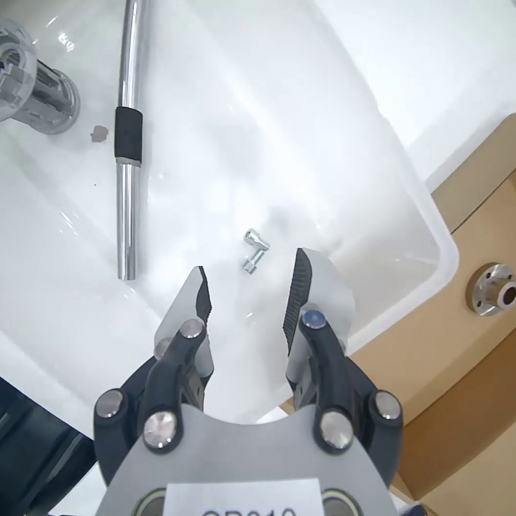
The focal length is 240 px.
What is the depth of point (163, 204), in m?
0.190
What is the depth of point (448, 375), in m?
0.250
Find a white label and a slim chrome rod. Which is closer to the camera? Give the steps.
White label: pixel (282, 497), depth ≈ 4.5 cm
Slim chrome rod: pixel (127, 139), depth ≈ 16.3 cm
Comparison: 4.5 < 16.3
Closer to the camera: white label
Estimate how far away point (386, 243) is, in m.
0.198
